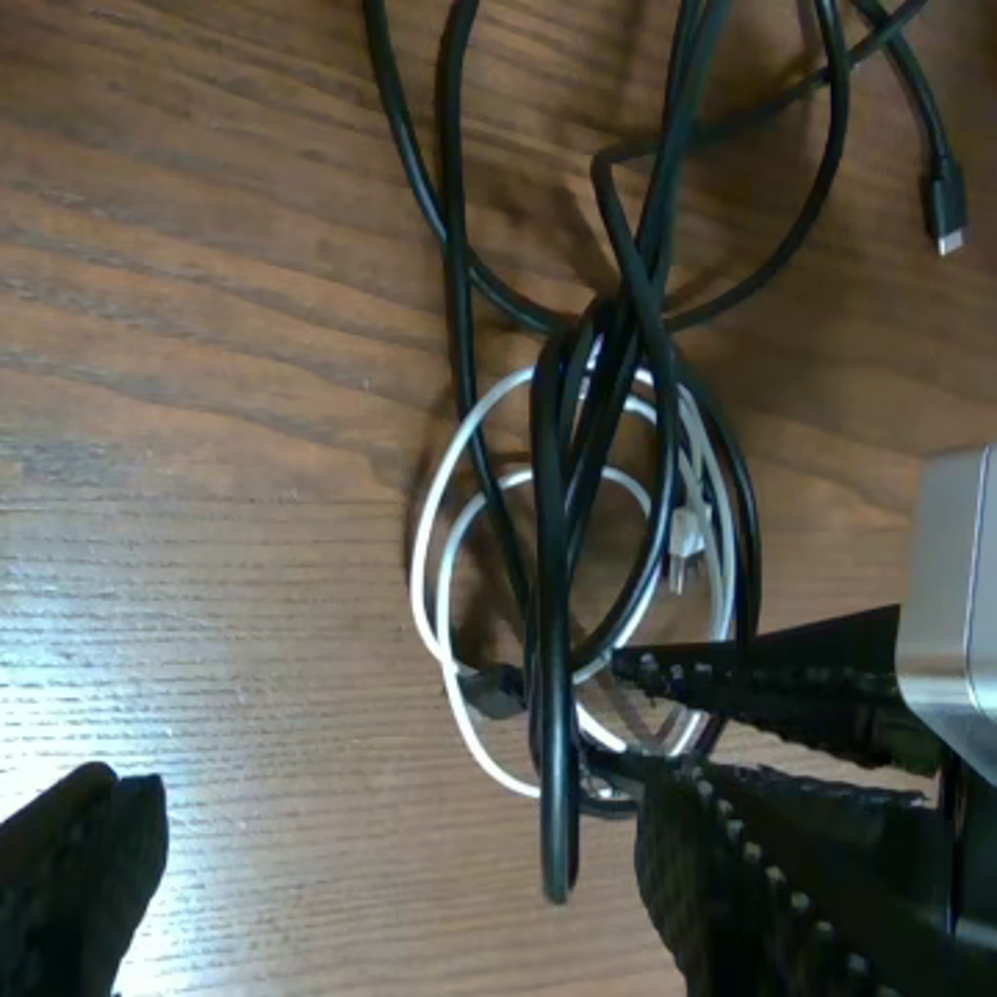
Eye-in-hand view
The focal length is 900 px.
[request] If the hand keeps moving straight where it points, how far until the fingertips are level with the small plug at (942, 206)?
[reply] 22.0 cm
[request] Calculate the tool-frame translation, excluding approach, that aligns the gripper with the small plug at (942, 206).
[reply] 16.8 cm to the right, 3.2 cm up
